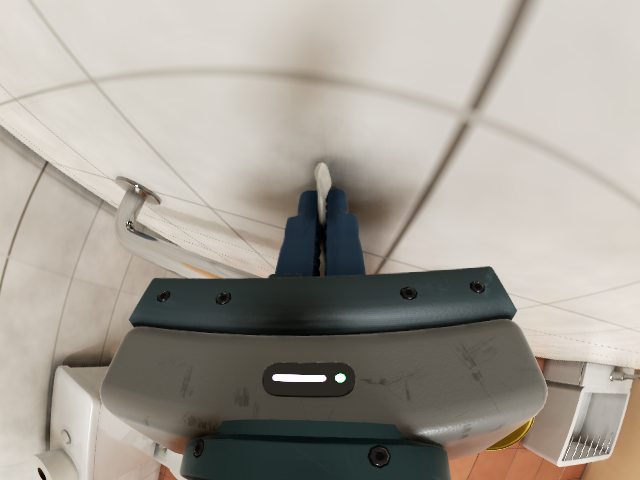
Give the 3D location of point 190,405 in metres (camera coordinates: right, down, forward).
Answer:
(-0.027, 0.034, 0.047)

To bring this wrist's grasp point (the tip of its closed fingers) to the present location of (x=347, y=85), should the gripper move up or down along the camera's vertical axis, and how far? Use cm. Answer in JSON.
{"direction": "up", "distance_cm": 3.3}

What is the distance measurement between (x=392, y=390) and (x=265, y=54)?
106mm

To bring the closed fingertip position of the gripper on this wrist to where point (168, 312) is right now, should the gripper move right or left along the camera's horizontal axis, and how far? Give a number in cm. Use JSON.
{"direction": "left", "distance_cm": 4.5}

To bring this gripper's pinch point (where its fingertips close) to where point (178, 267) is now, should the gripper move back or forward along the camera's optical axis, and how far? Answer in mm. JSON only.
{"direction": "forward", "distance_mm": 116}

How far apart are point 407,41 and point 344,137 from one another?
5.7 centimetres

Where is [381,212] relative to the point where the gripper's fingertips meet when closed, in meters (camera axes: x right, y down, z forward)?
(0.037, 0.003, 0.014)

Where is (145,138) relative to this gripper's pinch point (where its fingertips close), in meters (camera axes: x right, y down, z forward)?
(-0.133, -0.056, 0.010)

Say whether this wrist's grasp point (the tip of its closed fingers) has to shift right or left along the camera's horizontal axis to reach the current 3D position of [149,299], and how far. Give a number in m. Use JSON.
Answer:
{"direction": "left", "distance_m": 0.055}

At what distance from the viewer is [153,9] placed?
0.212 feet

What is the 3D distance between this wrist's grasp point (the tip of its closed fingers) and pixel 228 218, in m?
0.193

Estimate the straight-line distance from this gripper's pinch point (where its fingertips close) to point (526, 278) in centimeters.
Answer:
18.5

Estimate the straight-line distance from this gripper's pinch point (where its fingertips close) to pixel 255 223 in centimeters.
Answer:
15.8

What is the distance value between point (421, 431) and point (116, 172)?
1.284 feet

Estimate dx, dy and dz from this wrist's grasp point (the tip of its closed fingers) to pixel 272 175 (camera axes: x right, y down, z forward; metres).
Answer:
(-0.033, -0.021, 0.013)

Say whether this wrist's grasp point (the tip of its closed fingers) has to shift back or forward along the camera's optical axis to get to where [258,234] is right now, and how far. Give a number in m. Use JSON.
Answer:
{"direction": "forward", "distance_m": 0.186}

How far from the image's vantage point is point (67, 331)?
0.500 m

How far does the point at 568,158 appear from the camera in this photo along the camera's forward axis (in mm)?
72

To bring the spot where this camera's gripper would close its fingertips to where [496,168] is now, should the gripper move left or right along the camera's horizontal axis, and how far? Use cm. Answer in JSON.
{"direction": "right", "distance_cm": 7.1}

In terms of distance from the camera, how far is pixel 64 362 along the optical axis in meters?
0.485
